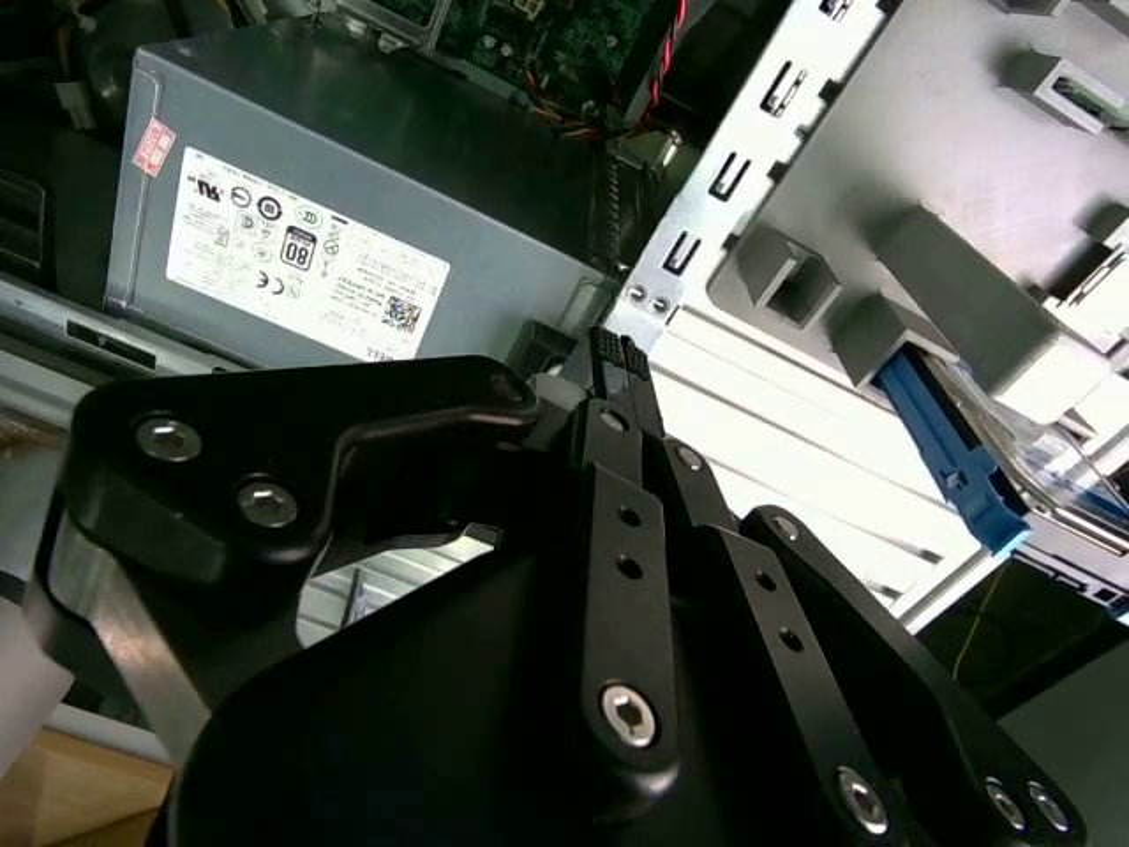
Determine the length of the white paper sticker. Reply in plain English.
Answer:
Probably 7.8 centimeters.
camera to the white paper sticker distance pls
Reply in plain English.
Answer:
About 20.1 centimeters from the camera.
